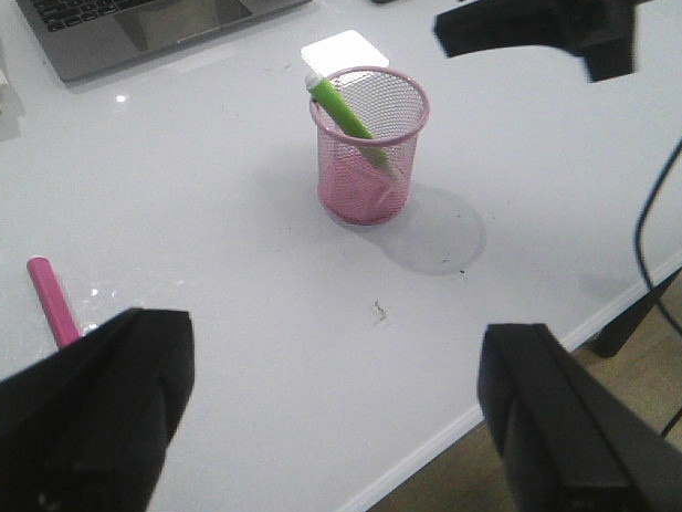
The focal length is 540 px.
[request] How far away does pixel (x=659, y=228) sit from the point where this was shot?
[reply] 45.8 cm
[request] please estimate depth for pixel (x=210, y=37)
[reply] 60.4 cm
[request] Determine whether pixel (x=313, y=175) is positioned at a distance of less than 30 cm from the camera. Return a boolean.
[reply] False
